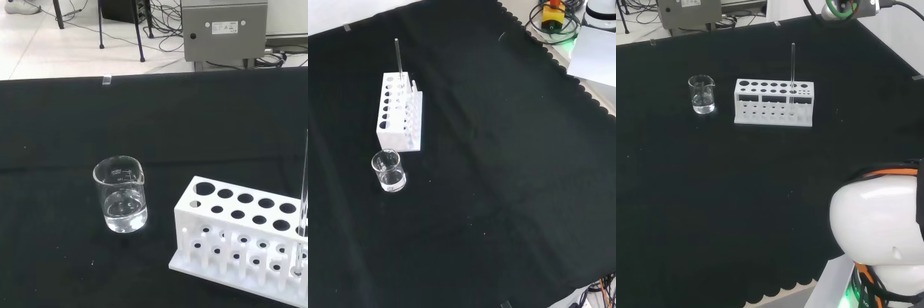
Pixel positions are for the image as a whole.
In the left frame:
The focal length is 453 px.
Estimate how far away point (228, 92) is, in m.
0.992
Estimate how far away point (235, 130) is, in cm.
87.9
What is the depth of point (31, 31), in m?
3.153
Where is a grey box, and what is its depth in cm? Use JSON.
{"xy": [225, 31], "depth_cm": 248.5}
